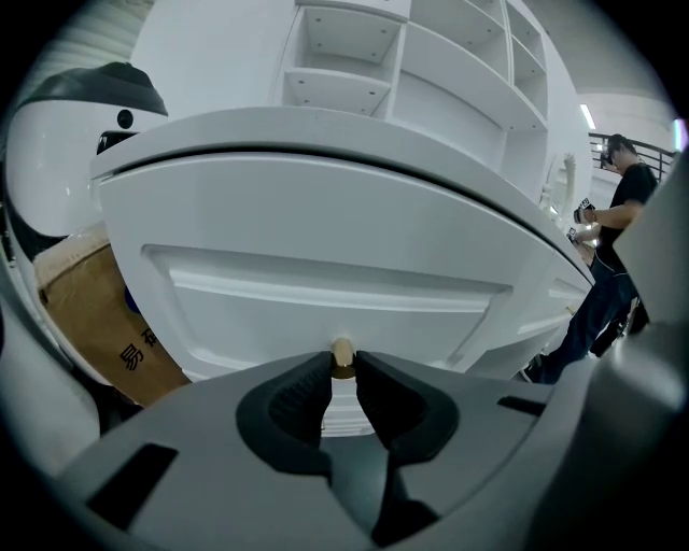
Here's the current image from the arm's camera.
[request] What's the depth of the surface at x=403, y=282 in this frame? (in cm)
[reply] 11.5
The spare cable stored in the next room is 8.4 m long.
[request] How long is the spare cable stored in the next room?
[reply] The spare cable is 8.4 m long.
[request] What's farther from the viewpoint: the surface at x=354, y=213 or the white panelled cabinet door at pixel x=324, y=285?
[reply] white panelled cabinet door at pixel x=324, y=285
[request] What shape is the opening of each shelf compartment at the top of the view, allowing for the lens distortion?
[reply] Each shelf opening is roughly rectangular.
[request] Tell which is farther away: the surface at x=346, y=323 or the surface at x=309, y=252.
[reply] surface at x=346, y=323
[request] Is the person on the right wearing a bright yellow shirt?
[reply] No, the person's shirt is black.
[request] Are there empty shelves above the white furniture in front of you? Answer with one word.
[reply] Yes
